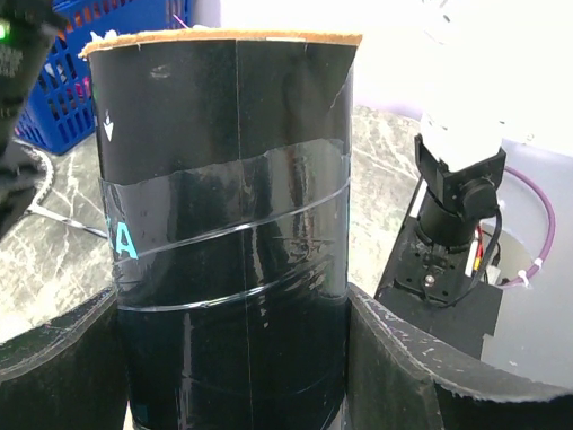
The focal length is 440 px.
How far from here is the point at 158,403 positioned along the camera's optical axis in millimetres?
104

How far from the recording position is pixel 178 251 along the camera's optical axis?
0.09 metres

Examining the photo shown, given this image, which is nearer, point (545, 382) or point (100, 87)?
point (100, 87)

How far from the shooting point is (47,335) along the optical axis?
0.09 metres

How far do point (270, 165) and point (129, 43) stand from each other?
0.04 m

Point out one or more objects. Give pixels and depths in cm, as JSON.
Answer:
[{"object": "tube", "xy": [229, 189], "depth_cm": 9.0}]

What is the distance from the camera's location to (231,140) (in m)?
0.09

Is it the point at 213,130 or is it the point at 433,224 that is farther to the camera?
the point at 433,224

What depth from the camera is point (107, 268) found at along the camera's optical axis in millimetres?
498

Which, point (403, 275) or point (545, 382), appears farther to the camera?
point (403, 275)

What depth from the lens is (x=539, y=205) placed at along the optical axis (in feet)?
1.99

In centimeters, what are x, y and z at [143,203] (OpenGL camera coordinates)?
(-3.0, 0.2, -9.2)

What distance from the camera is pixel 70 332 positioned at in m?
0.09

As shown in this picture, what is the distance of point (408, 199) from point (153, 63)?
55.4 centimetres

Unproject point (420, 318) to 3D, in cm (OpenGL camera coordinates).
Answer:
(14.1, -11.0, -47.0)

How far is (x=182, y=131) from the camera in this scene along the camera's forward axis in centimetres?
8.6

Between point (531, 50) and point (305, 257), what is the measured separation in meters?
0.69

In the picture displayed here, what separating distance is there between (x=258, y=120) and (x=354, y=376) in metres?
0.07
